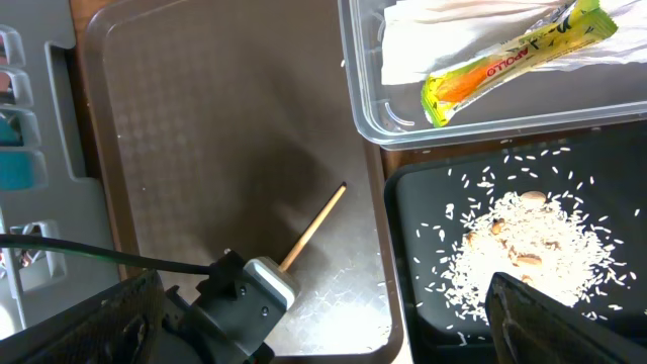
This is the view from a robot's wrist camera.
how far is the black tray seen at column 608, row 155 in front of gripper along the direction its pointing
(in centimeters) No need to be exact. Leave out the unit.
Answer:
17
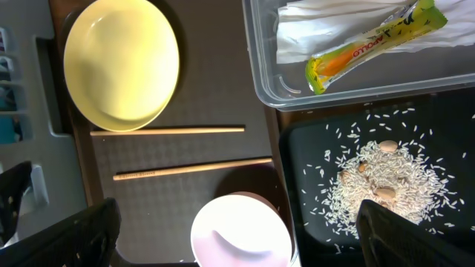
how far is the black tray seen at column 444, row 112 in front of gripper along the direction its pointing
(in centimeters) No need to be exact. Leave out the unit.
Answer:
18
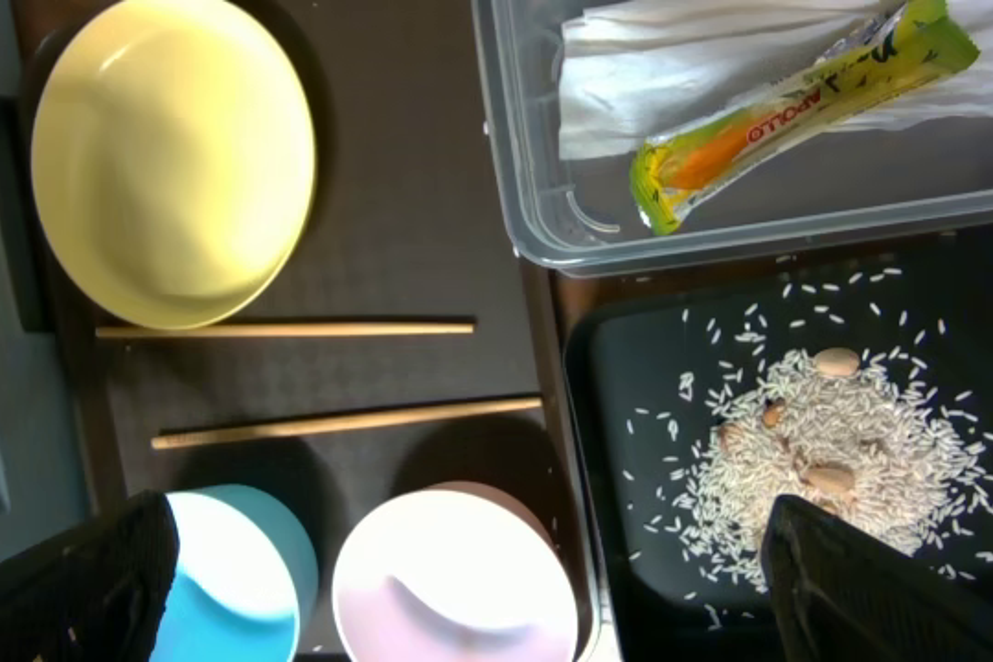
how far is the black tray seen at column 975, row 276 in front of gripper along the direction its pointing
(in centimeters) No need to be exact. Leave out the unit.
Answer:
18
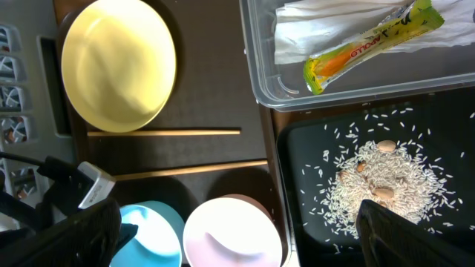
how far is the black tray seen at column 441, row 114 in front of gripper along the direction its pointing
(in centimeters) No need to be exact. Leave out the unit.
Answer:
18
